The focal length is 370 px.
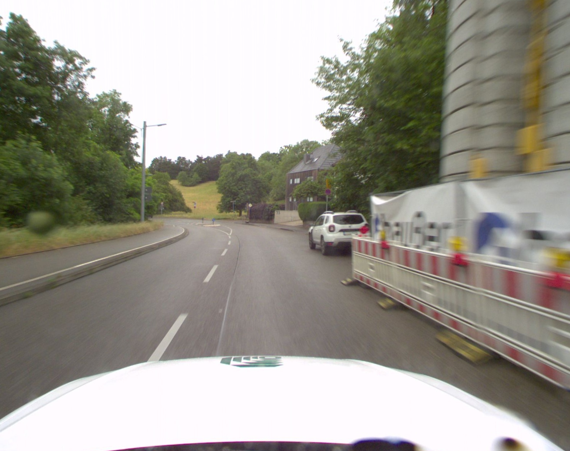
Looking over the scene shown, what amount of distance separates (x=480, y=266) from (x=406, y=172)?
422 inches

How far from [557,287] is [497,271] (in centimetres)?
75

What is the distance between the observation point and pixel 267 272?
389 inches

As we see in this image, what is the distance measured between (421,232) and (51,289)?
24.1 feet

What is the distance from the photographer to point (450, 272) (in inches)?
189

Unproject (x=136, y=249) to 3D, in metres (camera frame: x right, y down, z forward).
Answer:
(-6.27, 1.00, 15.02)

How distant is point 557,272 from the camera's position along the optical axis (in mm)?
3281

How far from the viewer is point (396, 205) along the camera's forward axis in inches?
262

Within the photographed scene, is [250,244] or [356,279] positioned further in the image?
[250,244]

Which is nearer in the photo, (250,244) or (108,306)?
(108,306)

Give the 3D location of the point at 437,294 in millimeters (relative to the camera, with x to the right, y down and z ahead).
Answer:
(1983, 891, 5209)

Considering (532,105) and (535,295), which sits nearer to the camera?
(535,295)

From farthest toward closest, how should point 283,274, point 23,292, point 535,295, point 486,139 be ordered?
point 283,274 > point 23,292 > point 486,139 > point 535,295

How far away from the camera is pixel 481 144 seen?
4.95m

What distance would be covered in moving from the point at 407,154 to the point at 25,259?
493 inches

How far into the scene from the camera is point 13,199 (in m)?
14.4

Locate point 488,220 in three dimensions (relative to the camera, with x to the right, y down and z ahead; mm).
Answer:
(2096, -58, 4147)

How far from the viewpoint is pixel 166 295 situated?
281 inches

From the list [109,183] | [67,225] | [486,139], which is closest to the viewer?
[486,139]

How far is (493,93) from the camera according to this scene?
4835 millimetres

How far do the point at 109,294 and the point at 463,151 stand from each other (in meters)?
6.54

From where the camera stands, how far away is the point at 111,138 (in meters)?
45.2

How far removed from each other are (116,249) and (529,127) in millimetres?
14345
